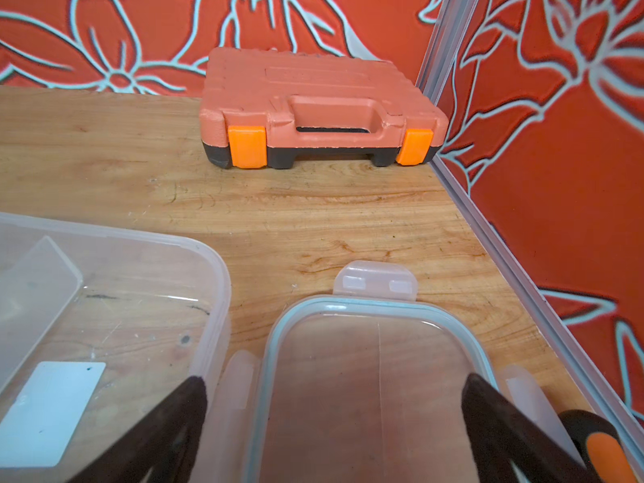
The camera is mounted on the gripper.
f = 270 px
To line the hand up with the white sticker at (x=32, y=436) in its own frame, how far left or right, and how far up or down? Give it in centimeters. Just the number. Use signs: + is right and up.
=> [-14.8, -5.4]
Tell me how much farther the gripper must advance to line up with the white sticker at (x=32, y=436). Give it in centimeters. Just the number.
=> 1.4
